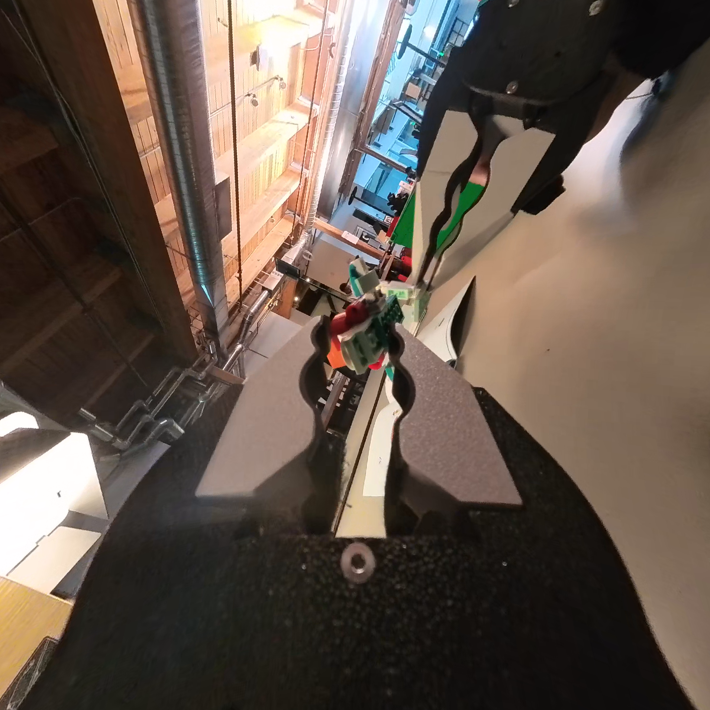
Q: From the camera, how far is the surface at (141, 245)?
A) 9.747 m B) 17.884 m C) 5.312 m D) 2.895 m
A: D)
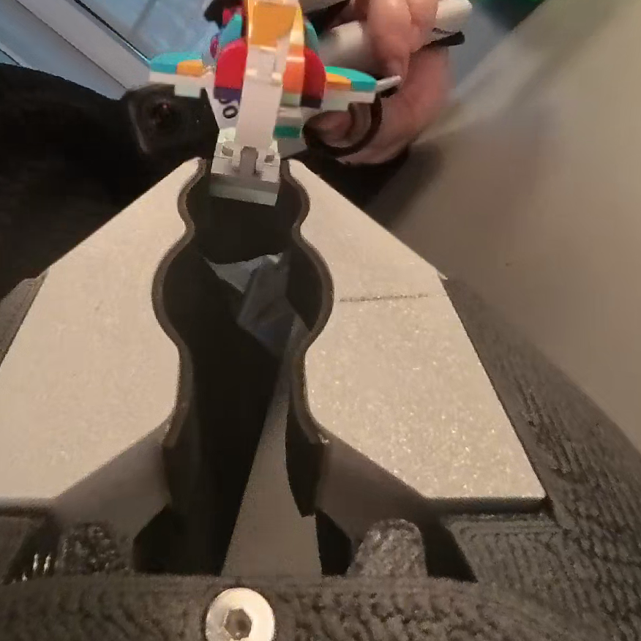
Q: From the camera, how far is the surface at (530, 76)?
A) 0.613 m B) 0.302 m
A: B)
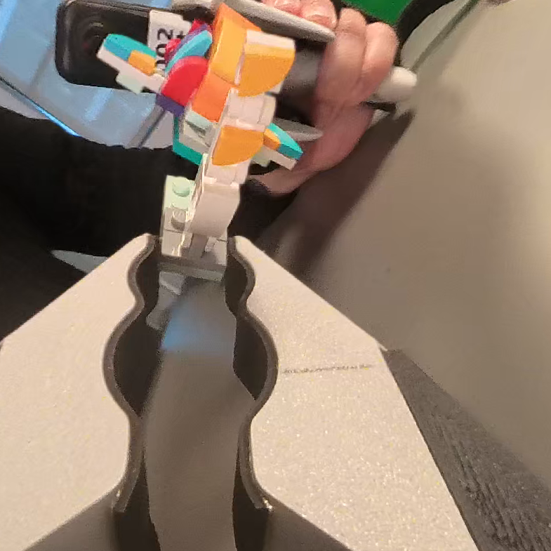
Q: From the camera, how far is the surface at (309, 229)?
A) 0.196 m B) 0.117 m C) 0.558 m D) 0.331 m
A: D)
